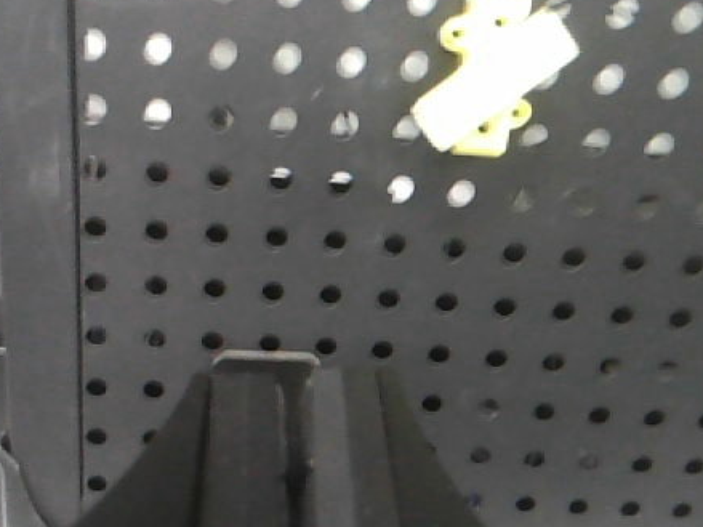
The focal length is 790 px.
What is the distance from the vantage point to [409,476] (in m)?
0.09

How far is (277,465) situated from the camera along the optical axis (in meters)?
0.09

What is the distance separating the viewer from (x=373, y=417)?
0.332 feet

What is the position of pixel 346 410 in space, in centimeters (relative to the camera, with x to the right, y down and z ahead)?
(-0.1, 1.9, 10.2)

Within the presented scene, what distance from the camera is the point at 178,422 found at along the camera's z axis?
0.10 m

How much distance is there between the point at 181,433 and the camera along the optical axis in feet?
0.31

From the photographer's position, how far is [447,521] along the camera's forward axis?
83 mm

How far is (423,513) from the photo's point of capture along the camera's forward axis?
0.09 meters

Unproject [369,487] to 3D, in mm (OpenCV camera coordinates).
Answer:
(2, 25, 89)

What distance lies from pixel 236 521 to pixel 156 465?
0.01 m

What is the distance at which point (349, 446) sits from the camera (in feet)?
0.31

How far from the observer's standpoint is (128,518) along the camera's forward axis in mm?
78

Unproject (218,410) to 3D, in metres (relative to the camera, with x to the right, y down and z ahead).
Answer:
(-0.017, 0.019, 0.102)
